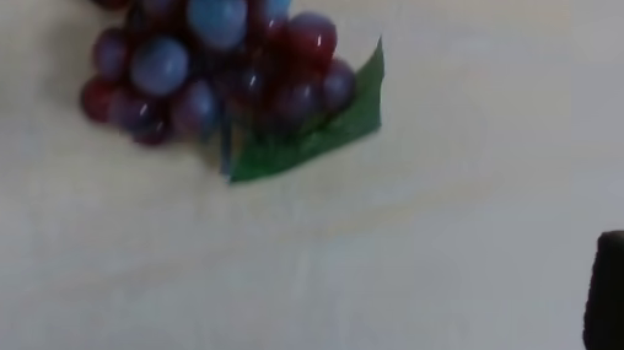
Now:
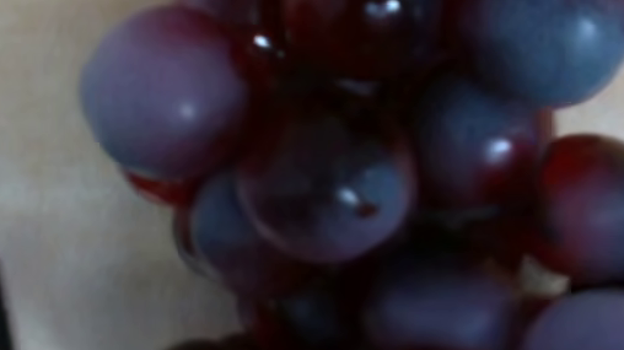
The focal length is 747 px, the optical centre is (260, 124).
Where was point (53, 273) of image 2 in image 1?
[37, 36]
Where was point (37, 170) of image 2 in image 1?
out of view
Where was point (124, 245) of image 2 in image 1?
[72, 16]
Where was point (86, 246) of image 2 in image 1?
[53, 19]
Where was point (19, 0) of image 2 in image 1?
out of view
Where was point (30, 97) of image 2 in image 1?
out of view
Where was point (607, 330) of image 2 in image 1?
on the gripper
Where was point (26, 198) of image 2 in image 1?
out of view
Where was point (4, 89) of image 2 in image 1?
out of view
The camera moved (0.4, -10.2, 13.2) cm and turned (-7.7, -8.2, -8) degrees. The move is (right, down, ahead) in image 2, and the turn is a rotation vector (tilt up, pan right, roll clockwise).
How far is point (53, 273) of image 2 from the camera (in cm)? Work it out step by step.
Match in image 1: (37, 36)
Lens distortion: small
With the camera's turn undone = (37, 36) rotated by (7.7, 8.2, 8) degrees = (166, -87)
Disparity in y = -87 - 273 = -360 px
Pixels from centre = -87 - 124 = -211 px
Depth = (focal length · move down - pixels from centre · move ahead) / disparity = (747 · (-10.2) - (-211) · 13.2) / (-360) = (-7619.4 - (-2785.2)) / (-360) = -4834.2 / (-360) = 13.4 cm
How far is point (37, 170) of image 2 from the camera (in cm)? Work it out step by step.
Match in image 1: out of view, so can't triangulate
Estimated depth ≈ 13.0 cm
